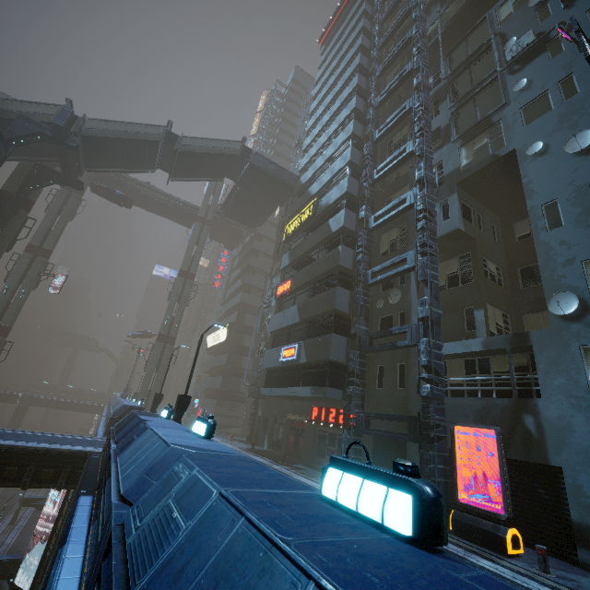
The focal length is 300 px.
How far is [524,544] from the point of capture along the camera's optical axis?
9.52 meters

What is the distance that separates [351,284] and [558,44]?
50.0 ft

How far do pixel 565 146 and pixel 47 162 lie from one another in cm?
3579

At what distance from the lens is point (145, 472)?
4.81 meters

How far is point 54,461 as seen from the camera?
44.9ft

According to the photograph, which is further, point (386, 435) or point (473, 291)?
point (473, 291)

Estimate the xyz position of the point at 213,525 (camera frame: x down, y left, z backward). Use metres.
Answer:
(1.90, 0.67, -2.43)

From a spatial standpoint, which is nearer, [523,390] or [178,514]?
[178,514]

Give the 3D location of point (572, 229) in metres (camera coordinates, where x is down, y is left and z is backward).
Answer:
(-2.47, -10.40, -11.04)

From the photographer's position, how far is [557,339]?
10.4 m

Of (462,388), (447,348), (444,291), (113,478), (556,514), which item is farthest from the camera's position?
(444,291)

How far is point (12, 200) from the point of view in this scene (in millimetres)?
23062

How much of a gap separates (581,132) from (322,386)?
16.0 meters

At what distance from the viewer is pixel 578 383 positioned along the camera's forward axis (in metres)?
9.55

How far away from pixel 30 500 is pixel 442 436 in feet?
118

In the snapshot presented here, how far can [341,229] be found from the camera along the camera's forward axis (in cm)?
2019

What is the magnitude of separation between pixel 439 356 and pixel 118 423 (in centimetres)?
1428

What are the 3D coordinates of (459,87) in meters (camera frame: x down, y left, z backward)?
(-13.38, -10.59, -18.98)

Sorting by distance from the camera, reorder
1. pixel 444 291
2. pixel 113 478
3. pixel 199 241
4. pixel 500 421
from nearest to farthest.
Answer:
pixel 113 478
pixel 500 421
pixel 444 291
pixel 199 241

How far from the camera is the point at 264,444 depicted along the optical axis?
25.8 metres

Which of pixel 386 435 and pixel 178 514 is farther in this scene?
pixel 386 435

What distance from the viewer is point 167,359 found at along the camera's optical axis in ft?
119

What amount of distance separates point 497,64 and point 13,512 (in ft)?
203
